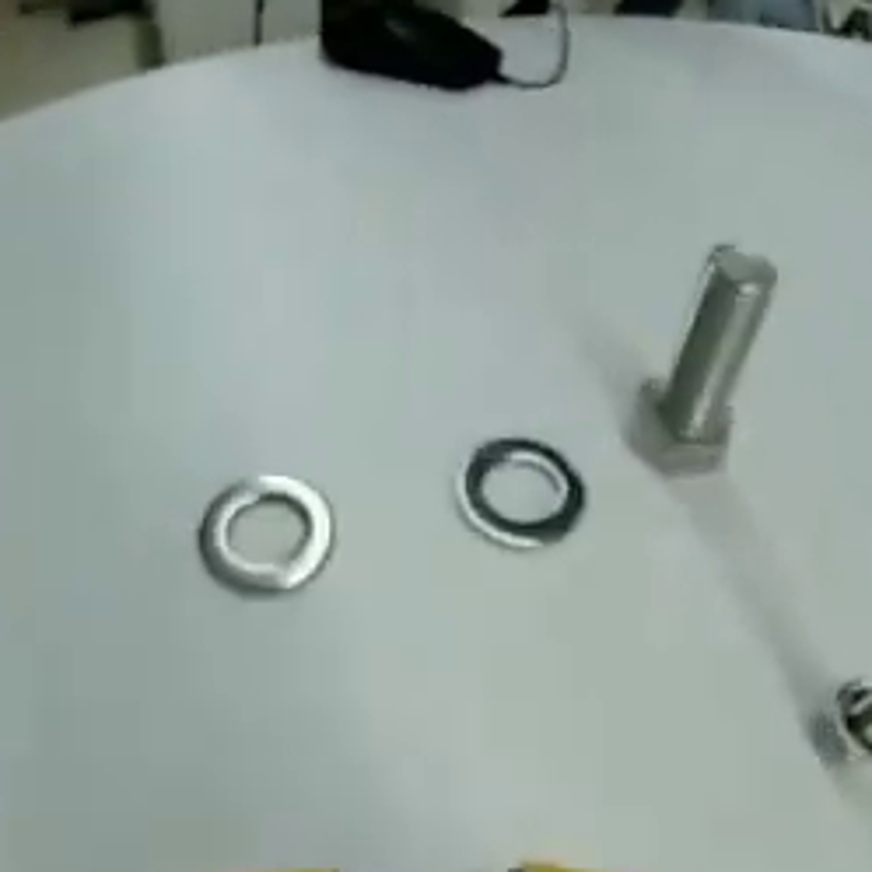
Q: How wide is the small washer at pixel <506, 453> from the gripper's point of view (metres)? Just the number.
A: 0.034
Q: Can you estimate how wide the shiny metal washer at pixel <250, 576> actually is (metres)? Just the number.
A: 0.035
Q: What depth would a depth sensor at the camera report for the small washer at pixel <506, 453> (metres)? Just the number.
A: 0.210
